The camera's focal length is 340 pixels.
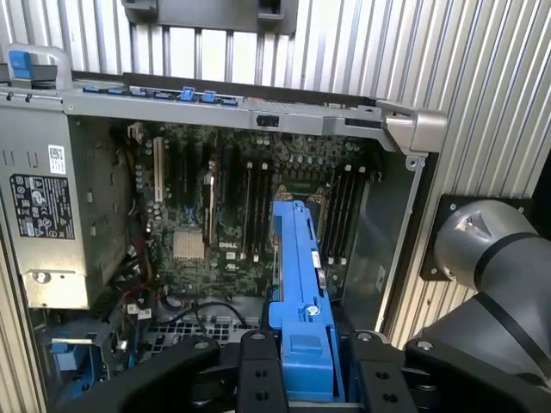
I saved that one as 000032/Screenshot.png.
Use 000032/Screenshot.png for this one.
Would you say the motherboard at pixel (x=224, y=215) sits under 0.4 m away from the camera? No.
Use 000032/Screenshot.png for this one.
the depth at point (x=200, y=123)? 0.299 m.
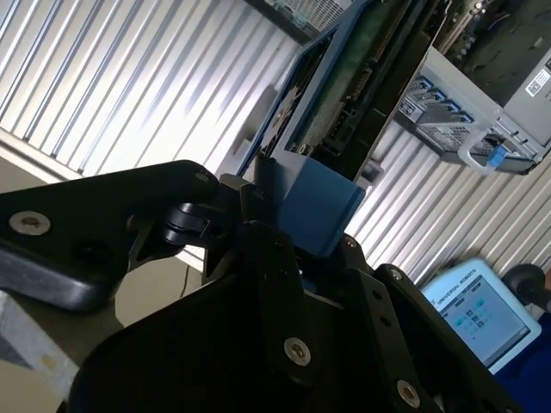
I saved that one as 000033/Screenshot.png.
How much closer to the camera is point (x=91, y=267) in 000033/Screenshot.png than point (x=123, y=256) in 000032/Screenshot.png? 0.400 m.
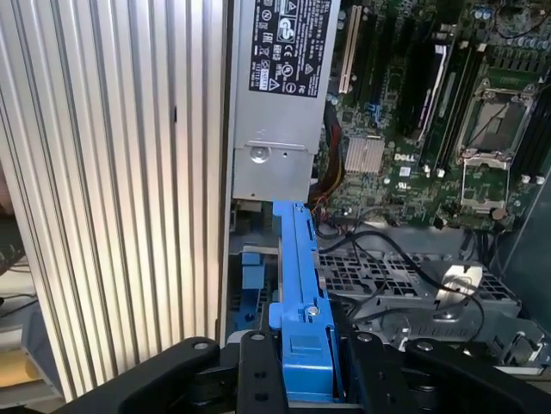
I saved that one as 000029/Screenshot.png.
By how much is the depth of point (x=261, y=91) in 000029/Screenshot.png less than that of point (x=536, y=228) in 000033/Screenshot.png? 0.314 m.
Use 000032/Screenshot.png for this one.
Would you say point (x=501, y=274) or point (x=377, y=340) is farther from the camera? Point (x=501, y=274).
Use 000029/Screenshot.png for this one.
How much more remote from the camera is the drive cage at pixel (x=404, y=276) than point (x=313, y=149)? 0.198 m.
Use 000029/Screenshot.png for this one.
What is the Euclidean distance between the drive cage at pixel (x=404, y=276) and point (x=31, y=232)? 0.543 m.
